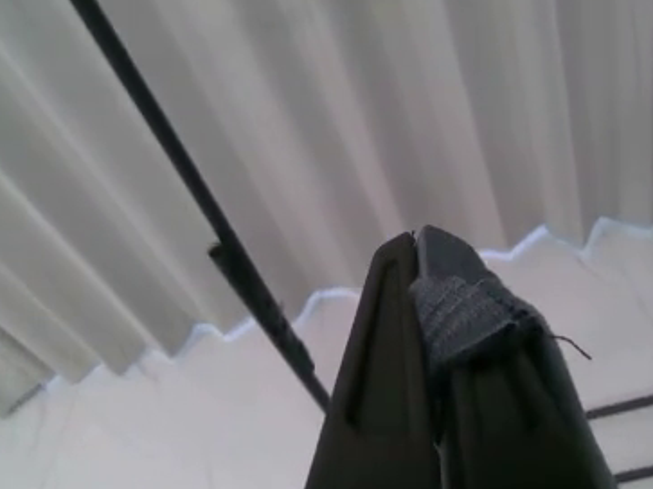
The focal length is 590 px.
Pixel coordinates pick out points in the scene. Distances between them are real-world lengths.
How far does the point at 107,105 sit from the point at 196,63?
223 mm

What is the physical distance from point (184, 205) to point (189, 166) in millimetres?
813

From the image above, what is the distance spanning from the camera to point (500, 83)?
1.262 m

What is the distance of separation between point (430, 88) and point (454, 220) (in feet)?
1.239

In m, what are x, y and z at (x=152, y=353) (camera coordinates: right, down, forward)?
(-0.518, 0.332, 1.786)

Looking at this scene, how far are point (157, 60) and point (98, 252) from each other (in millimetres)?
563

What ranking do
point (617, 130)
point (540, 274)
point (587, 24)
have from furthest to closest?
point (540, 274)
point (617, 130)
point (587, 24)

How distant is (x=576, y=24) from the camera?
1158 mm

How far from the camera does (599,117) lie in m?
1.296

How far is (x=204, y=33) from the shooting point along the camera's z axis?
120.0 centimetres

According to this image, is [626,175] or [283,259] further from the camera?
[283,259]

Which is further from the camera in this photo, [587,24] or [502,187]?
[502,187]

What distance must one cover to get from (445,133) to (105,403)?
1225 millimetres

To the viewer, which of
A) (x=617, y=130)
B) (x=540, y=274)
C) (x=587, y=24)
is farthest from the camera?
(x=540, y=274)

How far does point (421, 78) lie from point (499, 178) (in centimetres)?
32.4

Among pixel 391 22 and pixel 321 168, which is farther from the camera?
pixel 321 168

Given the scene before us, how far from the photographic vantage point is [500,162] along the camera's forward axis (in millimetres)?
1379

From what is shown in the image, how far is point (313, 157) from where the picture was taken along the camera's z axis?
4.535ft

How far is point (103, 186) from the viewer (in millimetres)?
1447

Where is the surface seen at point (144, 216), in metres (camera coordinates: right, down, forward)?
(-0.448, -0.067, 1.498)

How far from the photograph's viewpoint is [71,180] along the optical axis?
4.737ft

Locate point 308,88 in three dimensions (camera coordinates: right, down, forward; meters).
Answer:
(-0.033, -0.334, 1.280)

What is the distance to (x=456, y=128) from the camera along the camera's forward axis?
1327 mm
